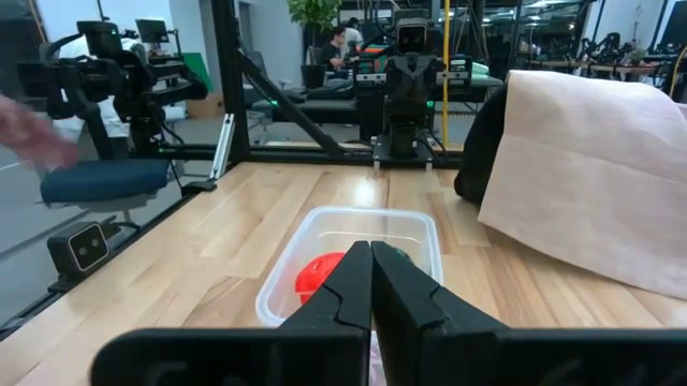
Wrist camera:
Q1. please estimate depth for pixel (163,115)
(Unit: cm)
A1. 81.6

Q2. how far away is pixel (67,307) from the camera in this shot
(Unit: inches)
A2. 13.8

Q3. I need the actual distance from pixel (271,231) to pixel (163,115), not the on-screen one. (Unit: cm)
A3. 51.4

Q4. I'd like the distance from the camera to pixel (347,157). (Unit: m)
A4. 0.761

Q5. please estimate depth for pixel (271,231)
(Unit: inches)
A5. 19.4

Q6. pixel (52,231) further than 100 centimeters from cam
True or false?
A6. true

